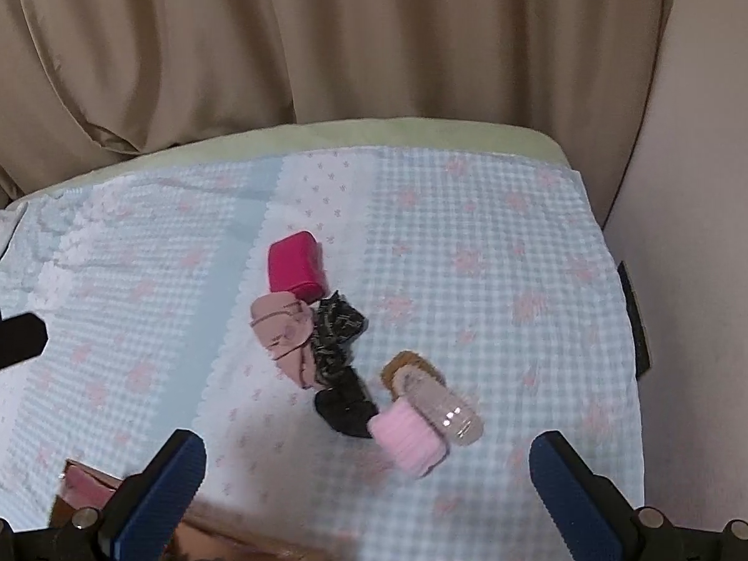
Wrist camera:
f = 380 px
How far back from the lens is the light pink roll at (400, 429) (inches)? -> 14.3 inches.
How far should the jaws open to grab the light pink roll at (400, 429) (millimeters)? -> 48 millimeters
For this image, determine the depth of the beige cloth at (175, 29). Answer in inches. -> About 22.1 inches.
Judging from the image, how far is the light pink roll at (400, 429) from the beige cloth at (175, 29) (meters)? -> Just about 0.880 meters.
